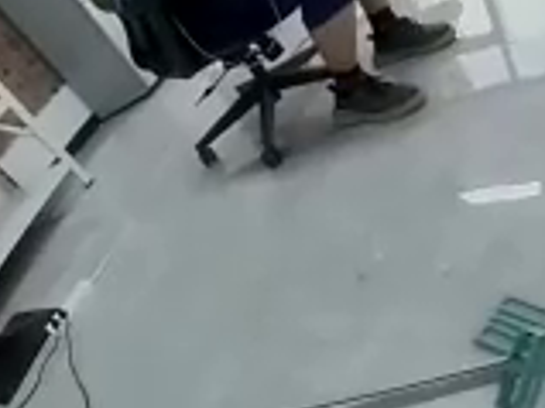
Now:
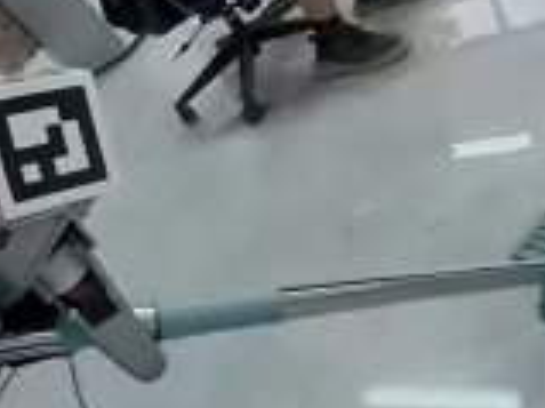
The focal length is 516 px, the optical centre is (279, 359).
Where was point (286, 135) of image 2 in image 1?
[303, 180]
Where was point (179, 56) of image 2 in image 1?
[202, 100]
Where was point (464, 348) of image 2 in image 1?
[472, 395]
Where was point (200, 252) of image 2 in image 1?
[216, 291]
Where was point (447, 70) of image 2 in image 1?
[459, 120]
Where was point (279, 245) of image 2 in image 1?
[294, 287]
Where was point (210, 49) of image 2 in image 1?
[232, 94]
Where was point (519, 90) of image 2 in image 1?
[530, 142]
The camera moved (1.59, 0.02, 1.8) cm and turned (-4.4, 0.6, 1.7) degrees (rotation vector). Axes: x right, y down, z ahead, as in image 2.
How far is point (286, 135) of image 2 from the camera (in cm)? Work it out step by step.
Match in image 1: (303, 180)
Lens distortion: too large to triangulate
Depth ~ 129.0 cm
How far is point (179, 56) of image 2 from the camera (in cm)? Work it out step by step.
Match in image 1: (202, 100)
Lens distortion: too large to triangulate
Depth ~ 197.2 cm
